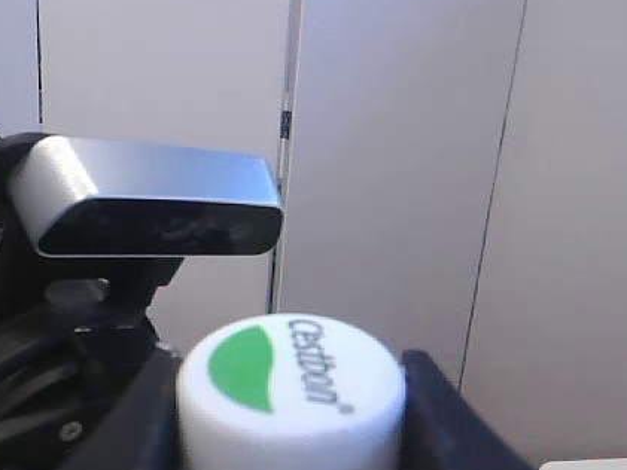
1. From this vantage point, how far off is the surface at 295,34?
1) 0.57 meters
2) 1.25 meters
3) 0.12 meters
4) 0.26 meters
2
2. checking depth order, the surface at 33,45 or the surface at 462,189 nearer the camera?
1) the surface at 33,45
2) the surface at 462,189
1
3. Of the surface at 268,12 and the surface at 209,360, which sits deeper in the scene?
1) the surface at 209,360
2) the surface at 268,12
2
4. Give an estimate of the distance between the surface at 33,45 and the surface at 562,158.
1) 0.48 meters
2) 0.11 meters
3) 0.98 meters
4) 0.23 meters
3
